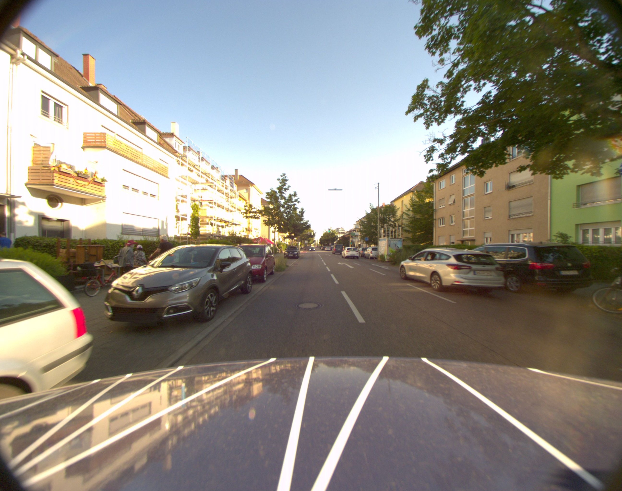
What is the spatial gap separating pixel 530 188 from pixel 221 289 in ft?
84.5

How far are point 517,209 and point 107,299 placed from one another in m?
28.2

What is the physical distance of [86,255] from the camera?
25.7 ft

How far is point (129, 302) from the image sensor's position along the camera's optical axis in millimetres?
3547

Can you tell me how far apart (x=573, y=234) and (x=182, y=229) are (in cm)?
3400

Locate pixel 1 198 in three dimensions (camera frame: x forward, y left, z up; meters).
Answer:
(9.54, 13.59, 2.16)

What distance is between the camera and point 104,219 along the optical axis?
44.4 ft

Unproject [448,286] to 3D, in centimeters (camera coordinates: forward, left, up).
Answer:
(664, -413, -116)

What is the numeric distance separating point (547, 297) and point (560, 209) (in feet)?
46.5

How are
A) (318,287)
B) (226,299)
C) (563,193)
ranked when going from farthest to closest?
(563,193), (318,287), (226,299)

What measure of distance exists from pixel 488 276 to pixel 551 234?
17.8 metres

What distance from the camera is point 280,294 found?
24.9ft

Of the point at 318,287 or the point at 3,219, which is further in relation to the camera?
the point at 3,219

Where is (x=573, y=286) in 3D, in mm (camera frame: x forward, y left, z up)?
(6546, -7835, -1161)

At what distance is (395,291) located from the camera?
8.32 meters

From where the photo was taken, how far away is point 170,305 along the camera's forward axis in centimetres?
366

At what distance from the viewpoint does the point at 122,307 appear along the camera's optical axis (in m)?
3.63

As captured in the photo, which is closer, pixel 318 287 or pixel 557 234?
pixel 318 287

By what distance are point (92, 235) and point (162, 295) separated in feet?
48.9

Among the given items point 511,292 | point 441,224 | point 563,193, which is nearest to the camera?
point 511,292

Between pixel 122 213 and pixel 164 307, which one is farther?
pixel 122 213

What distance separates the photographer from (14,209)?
1048cm

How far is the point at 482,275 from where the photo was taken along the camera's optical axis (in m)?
5.91
